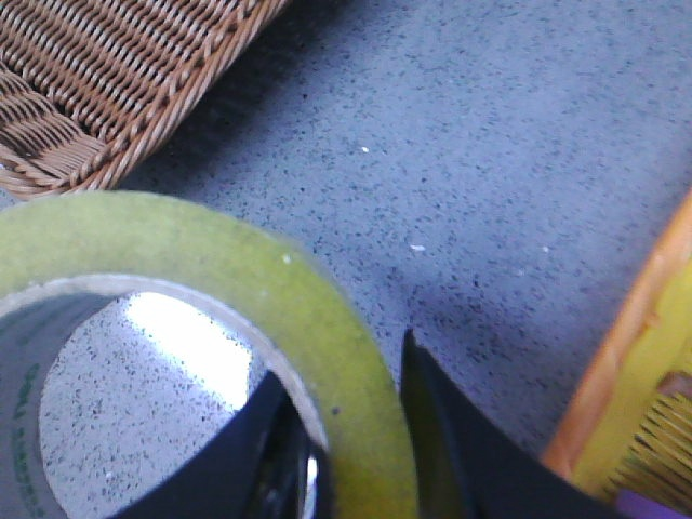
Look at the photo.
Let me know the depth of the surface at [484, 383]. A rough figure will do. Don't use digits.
twenty-six centimetres
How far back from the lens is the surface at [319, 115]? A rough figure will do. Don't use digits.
thirty centimetres
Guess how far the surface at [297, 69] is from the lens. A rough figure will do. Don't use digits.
thirty-one centimetres
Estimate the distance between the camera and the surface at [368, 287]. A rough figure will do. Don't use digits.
twenty-eight centimetres
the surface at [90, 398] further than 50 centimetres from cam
no
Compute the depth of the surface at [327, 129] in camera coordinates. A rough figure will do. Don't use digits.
thirty centimetres
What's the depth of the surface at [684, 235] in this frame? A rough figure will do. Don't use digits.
twenty-one centimetres
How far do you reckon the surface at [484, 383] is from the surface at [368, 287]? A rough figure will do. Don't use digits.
seven centimetres
